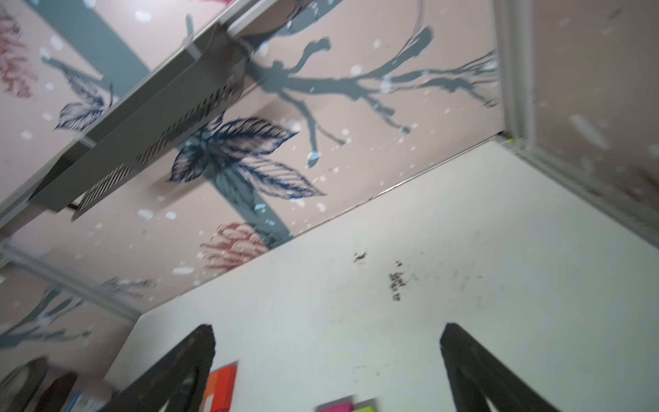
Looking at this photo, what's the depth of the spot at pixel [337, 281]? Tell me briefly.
Looks like 44.9 centimetres.
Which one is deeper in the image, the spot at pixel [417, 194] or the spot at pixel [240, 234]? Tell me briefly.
The spot at pixel [240, 234] is more distant.
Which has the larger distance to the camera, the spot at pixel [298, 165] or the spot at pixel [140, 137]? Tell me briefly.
It would be the spot at pixel [298, 165].
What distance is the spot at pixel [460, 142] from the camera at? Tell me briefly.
That's 52.4 centimetres.
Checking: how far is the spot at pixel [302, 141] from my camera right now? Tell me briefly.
Close to 51.6 centimetres.
